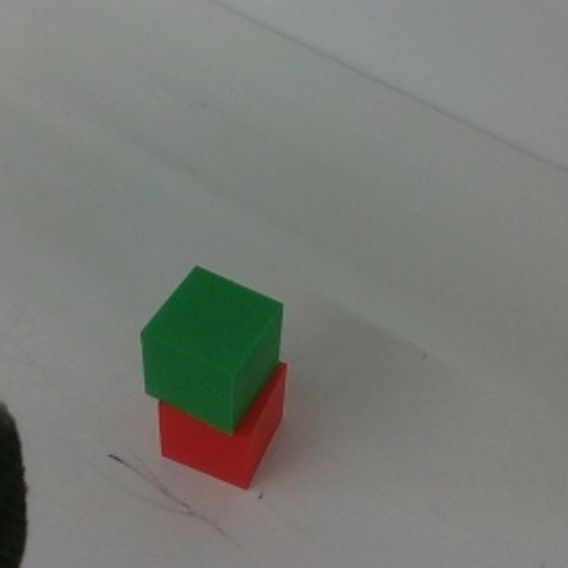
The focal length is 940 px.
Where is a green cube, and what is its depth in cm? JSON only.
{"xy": [214, 328], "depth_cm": 42.7}
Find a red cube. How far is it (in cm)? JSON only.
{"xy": [219, 453], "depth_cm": 47.1}
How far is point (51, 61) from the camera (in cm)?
73.9
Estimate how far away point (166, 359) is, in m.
0.429
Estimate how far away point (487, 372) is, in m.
0.547
